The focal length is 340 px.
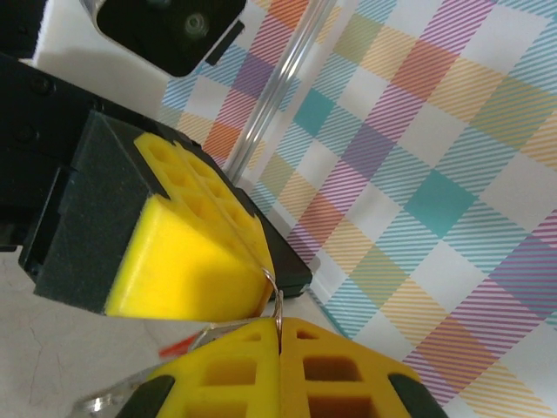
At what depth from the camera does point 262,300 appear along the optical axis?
0.308ft

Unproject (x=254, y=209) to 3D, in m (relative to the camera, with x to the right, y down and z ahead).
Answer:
(-0.044, -0.002, 0.757)

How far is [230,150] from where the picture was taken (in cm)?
91.1

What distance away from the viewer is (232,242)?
0.313ft

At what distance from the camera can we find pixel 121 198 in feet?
0.292

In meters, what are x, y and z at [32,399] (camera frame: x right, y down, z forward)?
(-0.227, 0.177, 0.318)

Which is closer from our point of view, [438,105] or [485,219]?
[485,219]

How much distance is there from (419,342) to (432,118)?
395 millimetres

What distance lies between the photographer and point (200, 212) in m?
0.101

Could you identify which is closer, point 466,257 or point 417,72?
point 466,257

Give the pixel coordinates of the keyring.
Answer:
(277, 292)

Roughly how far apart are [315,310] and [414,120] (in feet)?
1.342

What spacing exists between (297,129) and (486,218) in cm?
44.9

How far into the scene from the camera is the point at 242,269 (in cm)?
9.0

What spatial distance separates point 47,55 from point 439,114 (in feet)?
2.035

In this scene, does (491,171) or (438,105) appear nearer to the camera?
(491,171)

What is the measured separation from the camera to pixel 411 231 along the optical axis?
617 millimetres

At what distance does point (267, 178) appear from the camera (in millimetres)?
874
